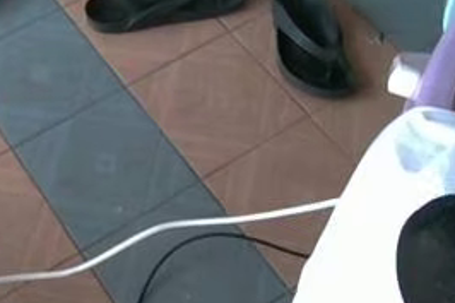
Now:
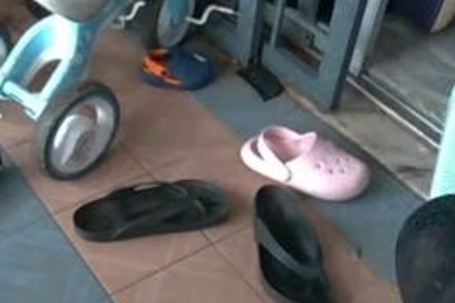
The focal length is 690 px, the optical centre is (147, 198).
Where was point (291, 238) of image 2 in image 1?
[311, 22]
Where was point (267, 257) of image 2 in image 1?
[286, 42]
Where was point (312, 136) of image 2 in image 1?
out of view
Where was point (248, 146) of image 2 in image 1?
out of view
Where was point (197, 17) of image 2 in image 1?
out of view
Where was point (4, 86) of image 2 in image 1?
out of view
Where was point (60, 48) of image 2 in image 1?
out of view
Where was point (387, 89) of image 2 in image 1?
out of view
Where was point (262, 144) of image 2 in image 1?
out of view
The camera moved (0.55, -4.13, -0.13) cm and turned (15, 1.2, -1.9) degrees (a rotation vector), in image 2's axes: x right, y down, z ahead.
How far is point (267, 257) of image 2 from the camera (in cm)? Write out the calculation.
Same point in image 1: (286, 42)
Lens distortion: small
Without the rotation = (286, 42) rotated by (-15, -1.2, 1.9) degrees = (270, 230)
Parallax in y = 230 - 257 = -27 px
Pixels from centre = 230 - 198 = 32 px
Depth = (focal length * move down - pixels from centre * move ahead) / parallax = (690 * (-4.13) - 32 * (-0.13)) / (-27) = (-2849.7 - (-4.16)) / (-27) = -2845.54 / (-27) = 105.4 cm
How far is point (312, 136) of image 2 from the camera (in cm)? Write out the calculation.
Same point in image 1: out of view, so can't triangulate
Depth by eye ≈ 114.6 cm
